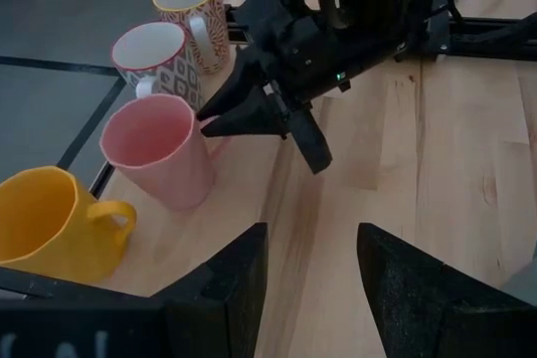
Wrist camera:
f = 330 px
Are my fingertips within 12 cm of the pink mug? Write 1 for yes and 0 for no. 0
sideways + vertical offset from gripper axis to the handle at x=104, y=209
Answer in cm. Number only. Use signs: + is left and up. (+16.9, -5.9)
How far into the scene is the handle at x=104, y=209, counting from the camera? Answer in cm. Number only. 27.6
